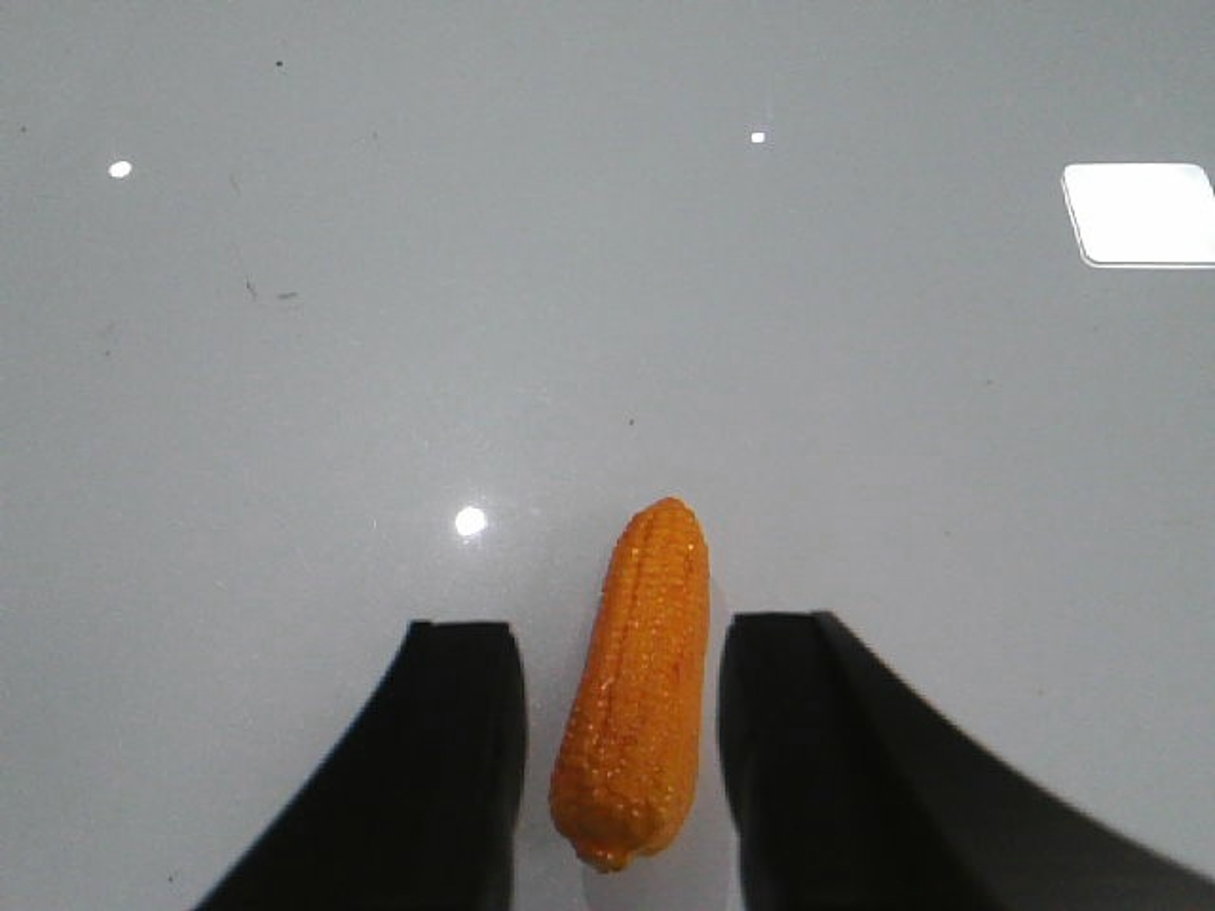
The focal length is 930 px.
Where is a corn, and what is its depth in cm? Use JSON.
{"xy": [621, 788], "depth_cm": 27.9}
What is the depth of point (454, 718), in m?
0.095
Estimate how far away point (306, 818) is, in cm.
8.2
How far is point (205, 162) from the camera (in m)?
0.559
